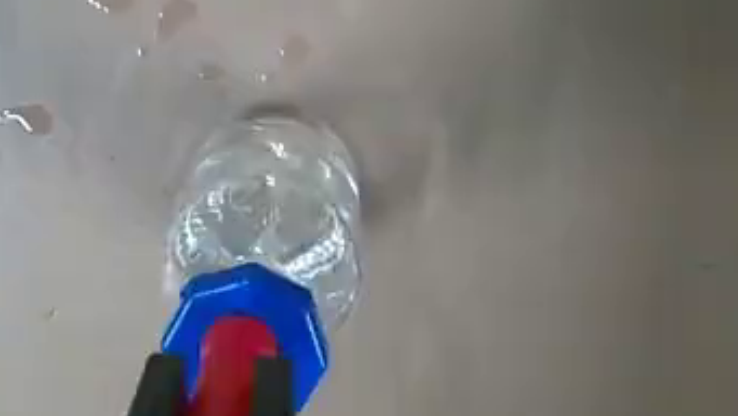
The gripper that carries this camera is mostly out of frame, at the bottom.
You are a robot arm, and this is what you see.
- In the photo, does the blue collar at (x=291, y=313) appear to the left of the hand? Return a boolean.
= false
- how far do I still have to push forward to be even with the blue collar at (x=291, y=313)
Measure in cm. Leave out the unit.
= 2.1
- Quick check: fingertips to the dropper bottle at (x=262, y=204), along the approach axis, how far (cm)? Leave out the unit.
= 6.7
